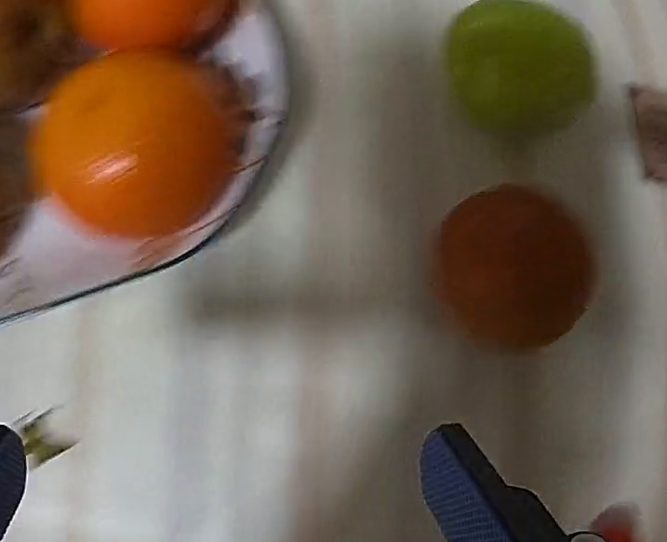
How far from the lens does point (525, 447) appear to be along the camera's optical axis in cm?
20.4

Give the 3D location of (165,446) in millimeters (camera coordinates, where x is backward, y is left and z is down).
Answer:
(-192, 59, 64)

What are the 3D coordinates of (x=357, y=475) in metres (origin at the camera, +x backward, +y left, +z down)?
(-0.196, -0.011, 0.073)

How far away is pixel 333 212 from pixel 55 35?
121 millimetres

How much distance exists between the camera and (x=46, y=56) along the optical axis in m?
0.172

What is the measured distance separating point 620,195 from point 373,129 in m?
0.113

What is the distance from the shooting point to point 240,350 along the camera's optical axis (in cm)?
20.0

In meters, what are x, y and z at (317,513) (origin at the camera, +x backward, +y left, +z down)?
(-0.193, 0.003, 0.087)

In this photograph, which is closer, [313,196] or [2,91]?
[2,91]

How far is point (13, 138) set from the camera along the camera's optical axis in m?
0.199

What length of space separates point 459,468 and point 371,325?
112 mm

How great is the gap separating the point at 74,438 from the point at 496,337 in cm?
15.2

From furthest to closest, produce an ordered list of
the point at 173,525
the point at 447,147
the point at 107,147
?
the point at 447,147, the point at 173,525, the point at 107,147

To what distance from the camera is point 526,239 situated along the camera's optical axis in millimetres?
166

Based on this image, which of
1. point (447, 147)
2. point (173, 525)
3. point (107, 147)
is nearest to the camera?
point (107, 147)

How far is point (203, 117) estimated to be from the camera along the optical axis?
0.532 ft

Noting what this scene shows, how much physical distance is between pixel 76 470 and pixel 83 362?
4.2 centimetres

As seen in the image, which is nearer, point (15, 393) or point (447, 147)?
point (15, 393)

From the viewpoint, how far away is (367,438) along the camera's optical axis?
0.199 meters

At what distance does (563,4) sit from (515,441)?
0.199m

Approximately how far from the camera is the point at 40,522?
0.596ft

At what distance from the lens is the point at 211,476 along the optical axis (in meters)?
0.192

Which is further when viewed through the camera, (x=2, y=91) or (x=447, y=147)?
(x=447, y=147)
